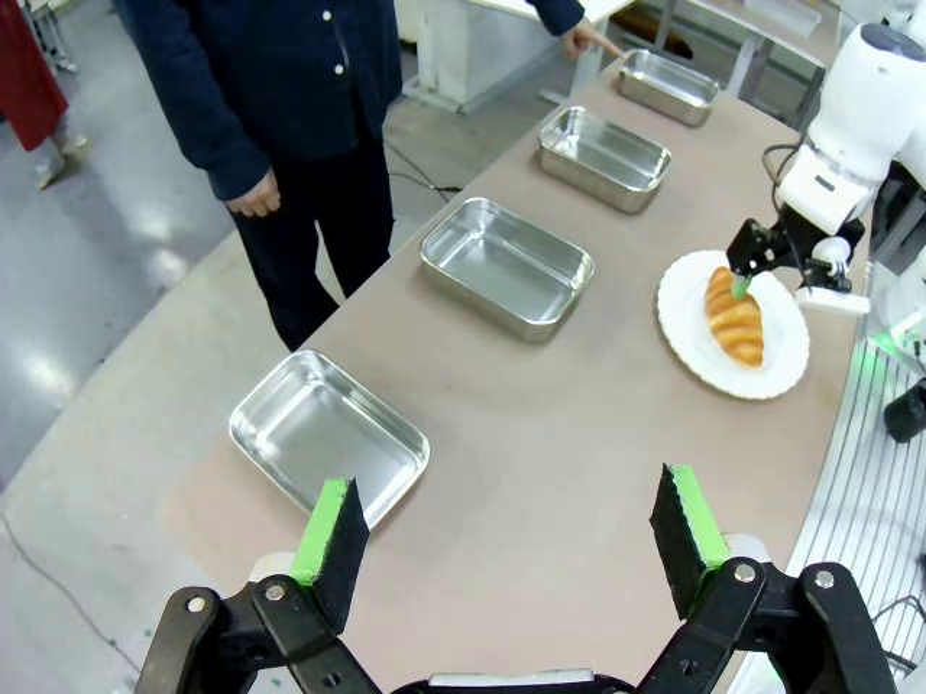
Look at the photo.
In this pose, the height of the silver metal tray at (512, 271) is 2.0 inches.
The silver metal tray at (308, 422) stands 2.0 inches high.
